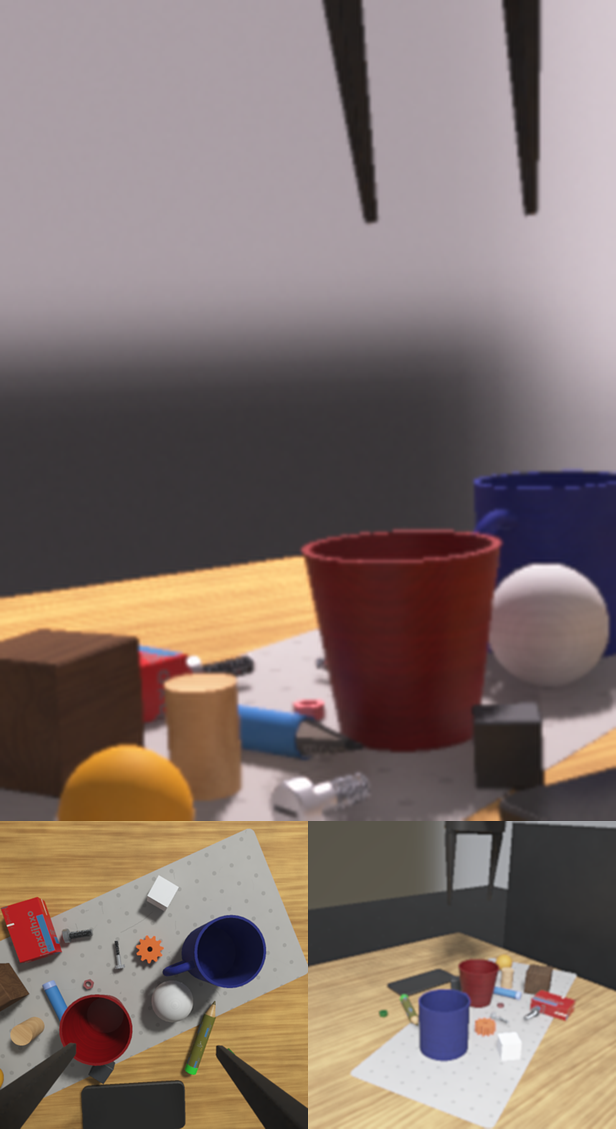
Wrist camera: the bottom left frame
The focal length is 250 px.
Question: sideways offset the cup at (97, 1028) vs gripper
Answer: Best guess: 74 mm to the left.

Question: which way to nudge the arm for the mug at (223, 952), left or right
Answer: Confirmed: right.

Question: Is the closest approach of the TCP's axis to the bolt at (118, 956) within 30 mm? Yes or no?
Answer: No

